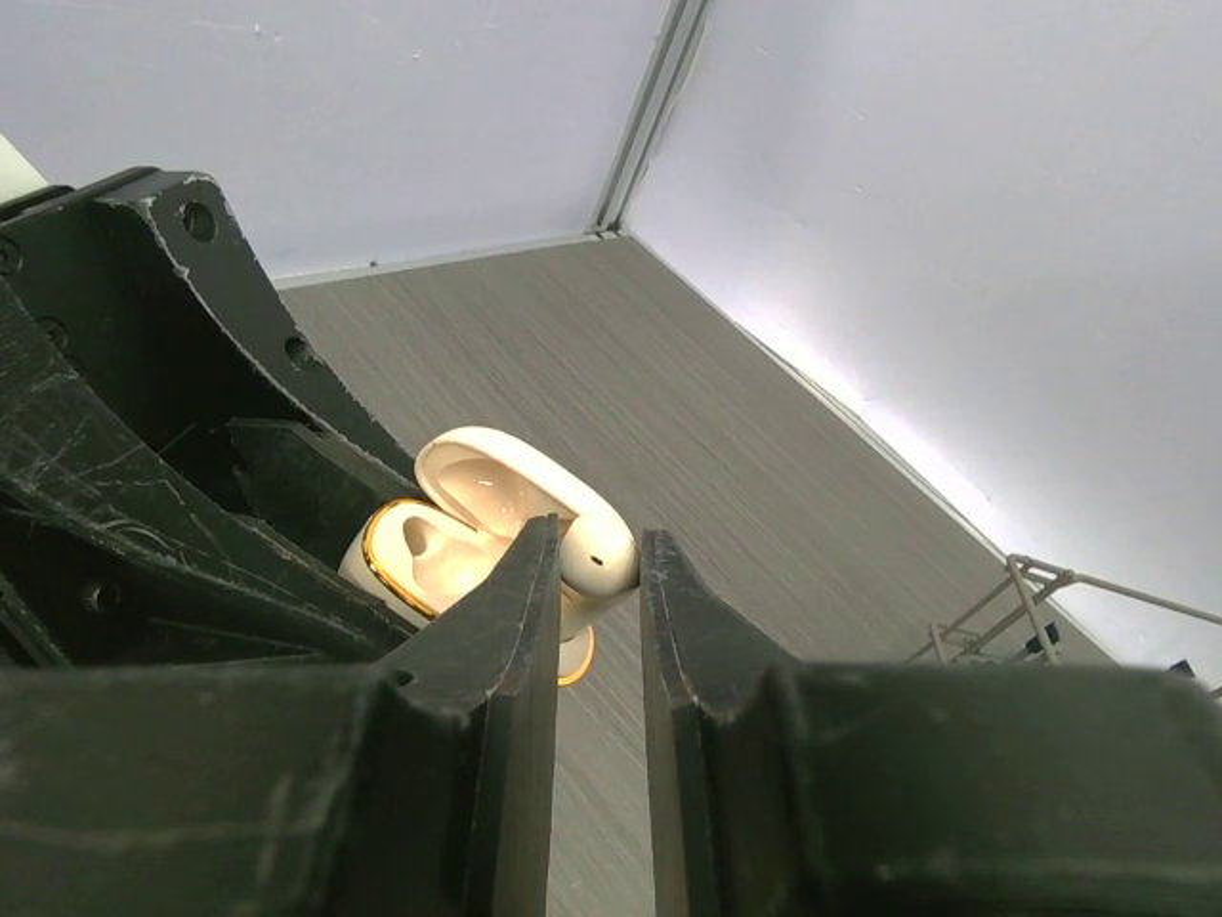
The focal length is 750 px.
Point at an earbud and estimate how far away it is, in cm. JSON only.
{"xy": [600, 568], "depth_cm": 14.3}
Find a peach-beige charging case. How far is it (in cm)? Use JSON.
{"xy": [417, 554], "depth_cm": 14.9}
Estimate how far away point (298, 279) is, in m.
0.622
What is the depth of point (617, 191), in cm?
91.6
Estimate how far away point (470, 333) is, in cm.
64.7
